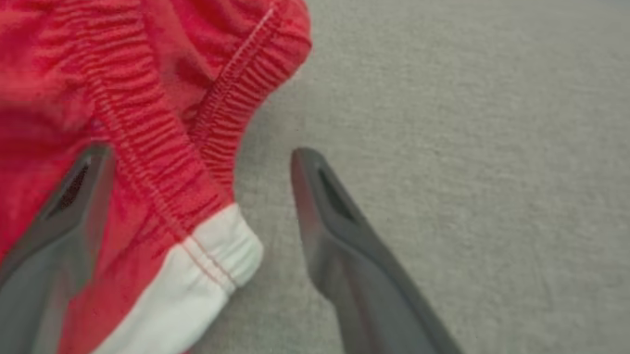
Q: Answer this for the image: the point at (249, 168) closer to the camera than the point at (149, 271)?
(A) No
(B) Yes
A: (A)
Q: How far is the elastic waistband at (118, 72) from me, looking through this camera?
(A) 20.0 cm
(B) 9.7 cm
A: (B)
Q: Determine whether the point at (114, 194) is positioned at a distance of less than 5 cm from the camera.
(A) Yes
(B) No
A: (B)
